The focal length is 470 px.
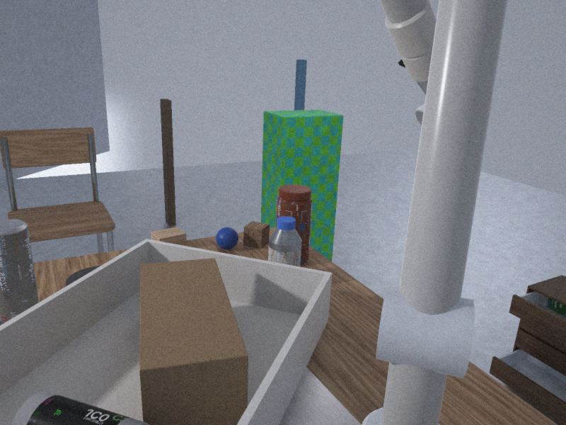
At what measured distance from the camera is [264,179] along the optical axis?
8.318 ft

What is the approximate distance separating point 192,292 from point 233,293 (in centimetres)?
15.2

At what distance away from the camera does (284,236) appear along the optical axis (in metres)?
0.737

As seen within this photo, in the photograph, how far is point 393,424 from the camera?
0.408m

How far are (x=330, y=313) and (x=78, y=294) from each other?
1.138ft

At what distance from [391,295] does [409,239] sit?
4.8 centimetres

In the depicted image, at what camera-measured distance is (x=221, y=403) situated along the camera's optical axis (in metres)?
0.460

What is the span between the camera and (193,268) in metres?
0.622

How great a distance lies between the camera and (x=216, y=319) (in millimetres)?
509

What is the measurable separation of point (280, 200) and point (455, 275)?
1.552 ft

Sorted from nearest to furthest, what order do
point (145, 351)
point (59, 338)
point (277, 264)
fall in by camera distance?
point (145, 351)
point (59, 338)
point (277, 264)

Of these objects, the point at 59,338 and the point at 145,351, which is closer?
the point at 145,351

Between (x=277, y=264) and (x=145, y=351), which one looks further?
(x=277, y=264)

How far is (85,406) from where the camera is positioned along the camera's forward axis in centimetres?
42.5

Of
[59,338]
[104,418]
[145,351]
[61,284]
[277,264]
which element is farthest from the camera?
[61,284]

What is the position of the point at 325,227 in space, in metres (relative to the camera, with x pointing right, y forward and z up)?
(0.231, 2.585, -0.080)

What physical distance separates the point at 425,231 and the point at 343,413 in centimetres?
24.7

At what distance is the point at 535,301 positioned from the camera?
1829 millimetres

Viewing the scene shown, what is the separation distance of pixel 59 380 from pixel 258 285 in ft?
0.922

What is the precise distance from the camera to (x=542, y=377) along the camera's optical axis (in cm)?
182.7

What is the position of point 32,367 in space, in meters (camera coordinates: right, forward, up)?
(-0.289, 0.542, -0.179)

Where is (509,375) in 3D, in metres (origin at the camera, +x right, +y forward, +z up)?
(0.849, 1.763, -0.608)

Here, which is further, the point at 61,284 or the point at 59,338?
the point at 61,284
